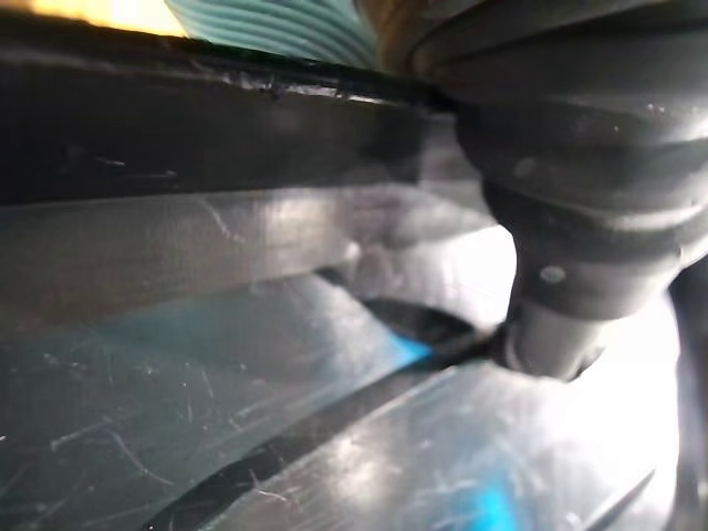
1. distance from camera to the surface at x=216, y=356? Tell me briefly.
Estimated at 8.1 centimetres.
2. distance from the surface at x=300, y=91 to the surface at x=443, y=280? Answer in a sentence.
That's roughly 7.0 centimetres.
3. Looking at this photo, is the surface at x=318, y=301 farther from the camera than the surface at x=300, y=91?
yes
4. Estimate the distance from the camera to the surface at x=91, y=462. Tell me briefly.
6.9 centimetres from the camera.
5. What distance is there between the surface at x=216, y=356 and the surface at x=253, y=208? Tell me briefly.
Close to 3.7 centimetres.
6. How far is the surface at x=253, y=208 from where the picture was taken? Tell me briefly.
Approximately 7.9 centimetres.
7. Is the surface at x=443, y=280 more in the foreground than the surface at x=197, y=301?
no
